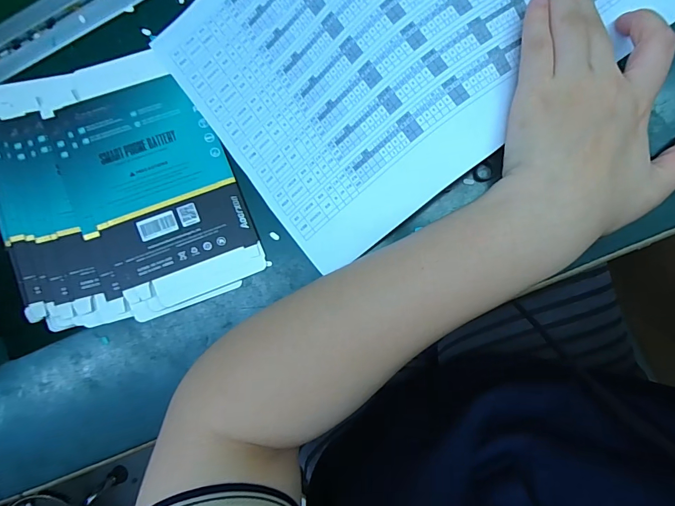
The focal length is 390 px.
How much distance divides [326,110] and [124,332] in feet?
0.723

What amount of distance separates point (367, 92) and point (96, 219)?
20.2 centimetres

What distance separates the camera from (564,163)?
0.192m

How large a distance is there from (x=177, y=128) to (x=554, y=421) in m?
0.315

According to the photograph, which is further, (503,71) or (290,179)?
(290,179)

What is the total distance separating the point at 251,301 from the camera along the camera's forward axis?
0.284 m

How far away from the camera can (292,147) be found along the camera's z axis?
26.4cm

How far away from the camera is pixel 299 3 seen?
0.253m

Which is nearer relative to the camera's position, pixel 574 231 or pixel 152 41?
pixel 574 231

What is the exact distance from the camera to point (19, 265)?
0.283 m

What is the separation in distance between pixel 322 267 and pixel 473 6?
0.184 metres

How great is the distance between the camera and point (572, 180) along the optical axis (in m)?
0.189

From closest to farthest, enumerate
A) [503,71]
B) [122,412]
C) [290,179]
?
[503,71] → [290,179] → [122,412]

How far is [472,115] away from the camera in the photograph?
0.221m

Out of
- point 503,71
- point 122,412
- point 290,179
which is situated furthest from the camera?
point 122,412

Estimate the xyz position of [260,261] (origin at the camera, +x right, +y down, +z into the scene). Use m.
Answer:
(-0.053, 0.006, 0.280)

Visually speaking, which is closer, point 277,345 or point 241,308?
point 277,345

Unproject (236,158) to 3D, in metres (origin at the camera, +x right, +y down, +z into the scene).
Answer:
(-0.070, -0.066, 0.278)

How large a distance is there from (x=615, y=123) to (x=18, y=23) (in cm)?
43.0

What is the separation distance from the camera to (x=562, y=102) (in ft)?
0.657

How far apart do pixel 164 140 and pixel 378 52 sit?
158 millimetres

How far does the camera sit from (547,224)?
0.189 meters

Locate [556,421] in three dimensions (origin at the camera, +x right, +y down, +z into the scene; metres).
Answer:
(0.135, 0.103, 0.230)
